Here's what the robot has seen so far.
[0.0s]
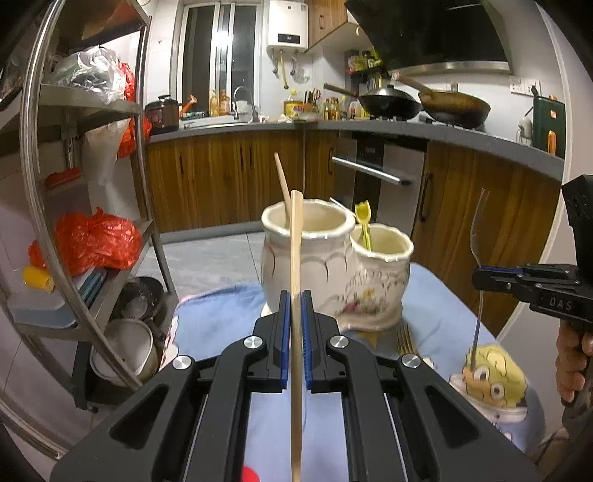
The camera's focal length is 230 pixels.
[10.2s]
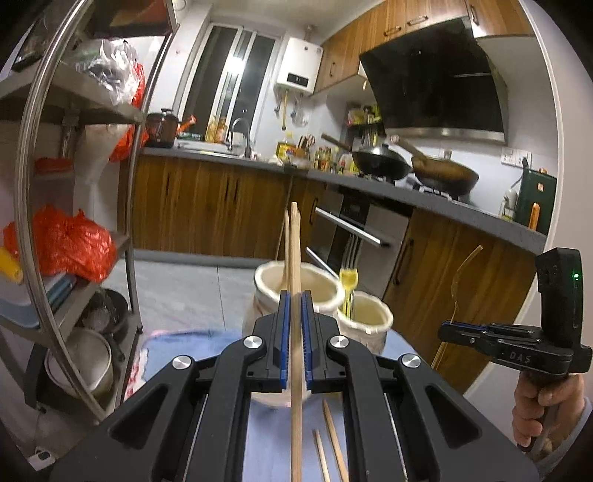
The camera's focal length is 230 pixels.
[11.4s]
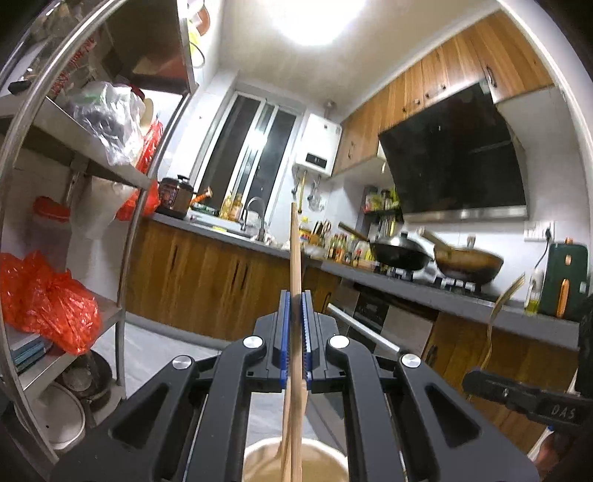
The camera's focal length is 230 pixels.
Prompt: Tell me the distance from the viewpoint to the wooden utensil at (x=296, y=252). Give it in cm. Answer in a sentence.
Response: From the lens, the wooden utensil at (x=296, y=252) is about 15.7 cm away.

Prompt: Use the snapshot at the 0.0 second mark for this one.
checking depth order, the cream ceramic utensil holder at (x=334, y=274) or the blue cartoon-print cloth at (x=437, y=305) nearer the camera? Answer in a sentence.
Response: Of the cream ceramic utensil holder at (x=334, y=274) and the blue cartoon-print cloth at (x=437, y=305), the one in front from the camera's view is the cream ceramic utensil holder.

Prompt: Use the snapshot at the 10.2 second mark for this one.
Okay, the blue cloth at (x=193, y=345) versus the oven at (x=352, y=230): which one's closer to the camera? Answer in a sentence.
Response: Depth-wise, of the blue cloth at (x=193, y=345) and the oven at (x=352, y=230), the nearer is the blue cloth.

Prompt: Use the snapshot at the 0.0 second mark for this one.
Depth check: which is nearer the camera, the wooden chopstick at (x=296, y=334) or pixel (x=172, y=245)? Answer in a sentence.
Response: Comparing the wooden chopstick at (x=296, y=334) and pixel (x=172, y=245), the smaller distance from the camera belongs to the wooden chopstick at (x=296, y=334).

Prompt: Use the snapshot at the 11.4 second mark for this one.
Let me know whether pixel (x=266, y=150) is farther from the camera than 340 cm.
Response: nope

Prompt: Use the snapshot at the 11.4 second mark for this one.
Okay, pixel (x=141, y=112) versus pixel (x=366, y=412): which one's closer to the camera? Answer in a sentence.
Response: Of pixel (x=141, y=112) and pixel (x=366, y=412), the one in front from the camera's view is pixel (x=366, y=412).

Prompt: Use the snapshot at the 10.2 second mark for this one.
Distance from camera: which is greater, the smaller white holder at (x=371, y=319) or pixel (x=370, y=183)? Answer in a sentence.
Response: Looking at the smaller white holder at (x=371, y=319) and pixel (x=370, y=183), the one further back is pixel (x=370, y=183).

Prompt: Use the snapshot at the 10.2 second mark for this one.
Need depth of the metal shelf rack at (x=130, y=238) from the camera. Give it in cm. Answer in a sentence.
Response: The distance between the lens and the metal shelf rack at (x=130, y=238) is 66.8 cm.

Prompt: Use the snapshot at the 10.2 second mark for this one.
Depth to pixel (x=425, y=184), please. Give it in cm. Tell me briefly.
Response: The image puts pixel (x=425, y=184) at a depth of 82.3 cm.

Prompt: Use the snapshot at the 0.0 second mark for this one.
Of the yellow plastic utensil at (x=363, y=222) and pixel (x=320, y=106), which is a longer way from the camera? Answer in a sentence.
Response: Checking the yellow plastic utensil at (x=363, y=222) against pixel (x=320, y=106), the farther from the camera turns out to be pixel (x=320, y=106).

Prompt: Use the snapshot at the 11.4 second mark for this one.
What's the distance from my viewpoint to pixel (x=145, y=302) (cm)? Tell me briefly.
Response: The depth of pixel (x=145, y=302) is 122.5 cm.

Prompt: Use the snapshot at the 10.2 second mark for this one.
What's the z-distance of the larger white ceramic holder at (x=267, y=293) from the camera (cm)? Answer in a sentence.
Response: The range from the camera to the larger white ceramic holder at (x=267, y=293) is 17.7 cm.

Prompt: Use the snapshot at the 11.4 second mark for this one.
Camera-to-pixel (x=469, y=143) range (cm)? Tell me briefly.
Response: The distance from the camera to pixel (x=469, y=143) is 76.4 cm.

